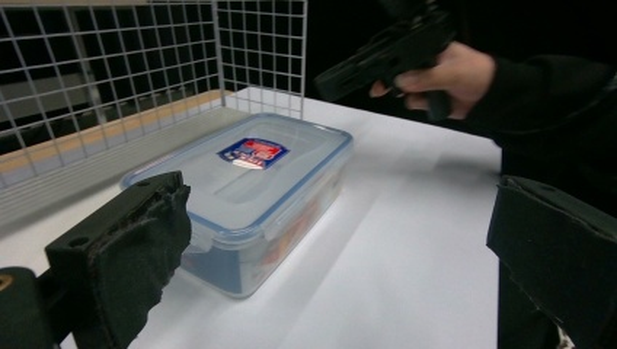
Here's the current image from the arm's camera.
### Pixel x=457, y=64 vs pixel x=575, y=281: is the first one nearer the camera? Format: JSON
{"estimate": false}

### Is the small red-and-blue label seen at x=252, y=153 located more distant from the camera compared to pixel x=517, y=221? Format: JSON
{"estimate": true}

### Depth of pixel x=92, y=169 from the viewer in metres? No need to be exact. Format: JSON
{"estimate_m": 0.35}

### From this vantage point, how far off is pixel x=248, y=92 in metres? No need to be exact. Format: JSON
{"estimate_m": 0.68}

